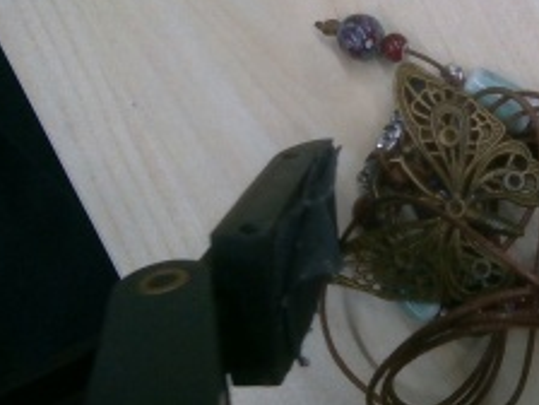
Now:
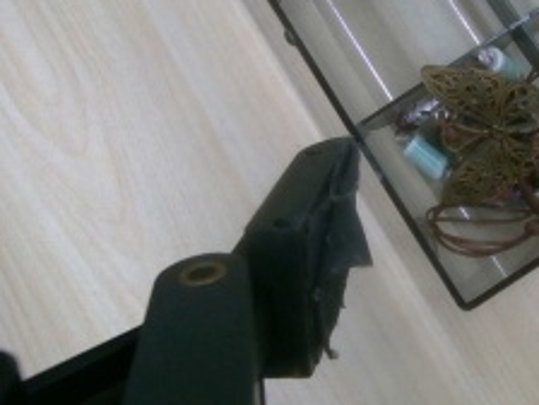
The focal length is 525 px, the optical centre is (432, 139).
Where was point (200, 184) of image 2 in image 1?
[480, 42]
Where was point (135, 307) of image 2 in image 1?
hidden
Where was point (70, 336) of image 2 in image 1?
hidden
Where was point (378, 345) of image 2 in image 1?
out of view
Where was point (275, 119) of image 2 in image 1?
out of view
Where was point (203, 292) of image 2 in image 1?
on the gripper
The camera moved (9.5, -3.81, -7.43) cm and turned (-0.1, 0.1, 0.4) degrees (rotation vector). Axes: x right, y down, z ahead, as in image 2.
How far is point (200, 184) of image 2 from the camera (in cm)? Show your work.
Same point in image 1: (480, 42)
Lens distortion: small
With the camera's turn undone = (480, 42) rotated by (0.1, -0.1, -0.4) degrees = (478, 41)
Shift in x = 478 - 200 = 278 px
Pixels from centre = 478 - 432 = 46 px
Depth = (focal length * move right - pixels from centre * move ahead) / shift = (525 * 9.5 - 46 * (-7.43)) / 278 = (4987.5 - (-341.78)) / 278 = 5329.28 / 278 = 19.2 cm
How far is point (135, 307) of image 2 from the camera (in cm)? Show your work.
Same point in image 1: hidden, so can't triangulate
Depth: about 18.8 cm
